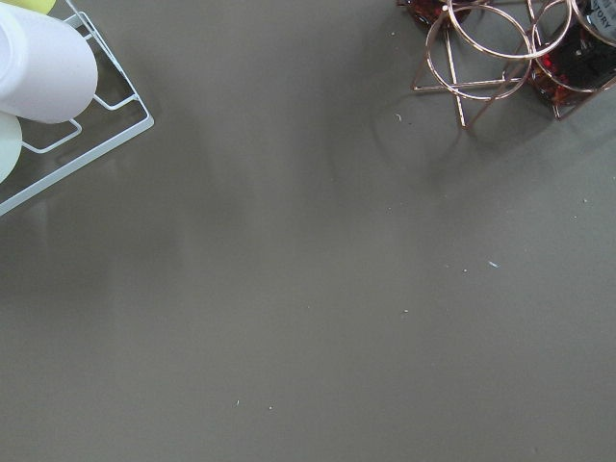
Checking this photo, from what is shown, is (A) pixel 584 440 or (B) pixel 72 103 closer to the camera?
(B) pixel 72 103

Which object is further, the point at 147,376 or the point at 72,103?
the point at 147,376

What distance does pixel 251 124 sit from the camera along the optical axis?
413 millimetres

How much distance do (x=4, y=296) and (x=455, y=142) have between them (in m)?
0.420

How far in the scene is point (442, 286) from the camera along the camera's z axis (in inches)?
15.18

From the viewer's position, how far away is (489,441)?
0.362m

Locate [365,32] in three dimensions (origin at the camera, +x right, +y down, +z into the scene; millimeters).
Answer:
(55, -194, 432)

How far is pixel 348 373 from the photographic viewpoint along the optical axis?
0.372m

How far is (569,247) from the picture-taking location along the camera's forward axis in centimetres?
39.3

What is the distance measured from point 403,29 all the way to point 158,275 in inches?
12.82

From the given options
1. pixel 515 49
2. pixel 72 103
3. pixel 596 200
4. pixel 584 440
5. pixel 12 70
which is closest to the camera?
pixel 12 70

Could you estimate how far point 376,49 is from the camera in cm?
42.8

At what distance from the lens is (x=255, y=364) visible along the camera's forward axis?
14.70 inches

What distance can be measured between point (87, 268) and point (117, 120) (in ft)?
0.448

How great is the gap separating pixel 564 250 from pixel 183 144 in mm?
353

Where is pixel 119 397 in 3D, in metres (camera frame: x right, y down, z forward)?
(-0.155, 0.135, 0.367)

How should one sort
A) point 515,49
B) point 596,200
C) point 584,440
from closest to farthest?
point 584,440 < point 596,200 < point 515,49

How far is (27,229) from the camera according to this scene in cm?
39.3

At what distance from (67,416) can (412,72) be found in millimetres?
427

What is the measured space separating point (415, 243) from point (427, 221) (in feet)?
0.076

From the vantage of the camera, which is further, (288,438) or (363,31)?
(363,31)

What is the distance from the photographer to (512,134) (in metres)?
0.413

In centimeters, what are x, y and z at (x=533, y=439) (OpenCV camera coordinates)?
(18.3, 16.7, 36.2)
